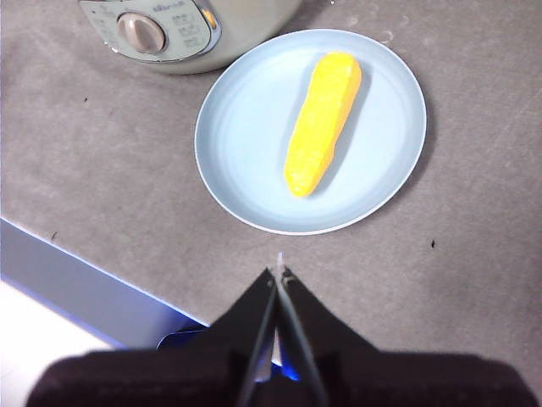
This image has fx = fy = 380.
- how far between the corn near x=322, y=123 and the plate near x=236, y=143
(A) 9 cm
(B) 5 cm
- (A)
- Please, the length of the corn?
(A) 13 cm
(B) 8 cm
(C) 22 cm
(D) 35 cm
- (A)
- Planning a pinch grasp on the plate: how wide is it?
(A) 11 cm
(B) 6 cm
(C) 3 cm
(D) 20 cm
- (D)
